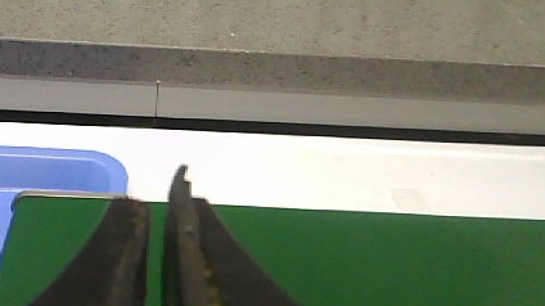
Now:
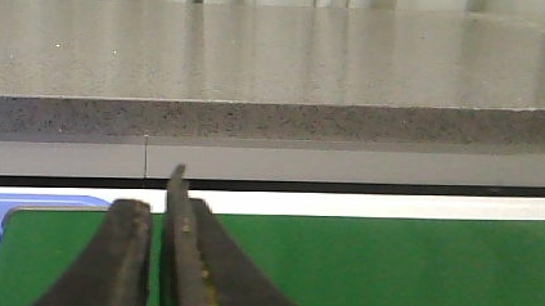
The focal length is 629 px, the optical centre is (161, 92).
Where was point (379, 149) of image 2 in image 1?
[398, 99]
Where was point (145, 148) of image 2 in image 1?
[157, 91]
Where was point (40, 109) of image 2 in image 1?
[49, 53]
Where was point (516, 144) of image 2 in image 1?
[541, 98]
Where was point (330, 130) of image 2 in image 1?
[349, 81]
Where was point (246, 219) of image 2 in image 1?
[253, 210]
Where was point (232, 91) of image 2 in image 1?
[249, 34]
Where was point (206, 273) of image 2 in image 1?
on the gripper
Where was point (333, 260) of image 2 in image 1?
[336, 268]
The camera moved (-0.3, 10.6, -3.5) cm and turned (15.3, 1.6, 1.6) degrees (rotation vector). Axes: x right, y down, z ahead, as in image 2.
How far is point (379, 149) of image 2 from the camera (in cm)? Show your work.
In image 1: (398, 99)
Lens distortion: small
With the camera's turn undone = (398, 99) rotated by (-15.3, -1.6, -1.6) degrees = (389, 264)
Disparity in y = 264 − 149 = 115 px
Pixels from centre = 264 − 92 = 172 px
Depth = (focal length × move down − pixels from centre × move ahead) ÷ disparity = (629 × 10.6 − 172 × (-3.5)) ÷ 115 = (6667.4 − (-602)) ÷ 115 = 7269.4 ÷ 115 = 63.2 cm
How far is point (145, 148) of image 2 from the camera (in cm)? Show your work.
In image 1: (157, 91)
Lens distortion: small
With the camera's turn undone = (157, 91) rotated by (-15.3, -1.6, -1.6) degrees = (141, 263)
Disparity in y = 263 − 148 = 115 px
Pixels from centre = 263 − 92 = 171 px
Depth = (focal length × move down − pixels from centre × move ahead) ÷ disparity = (629 × 10.6 − 171 × (-3.5)) ÷ 115 = (6667.4 − (-598.5)) ÷ 115 = 7265.9 ÷ 115 = 63.2 cm
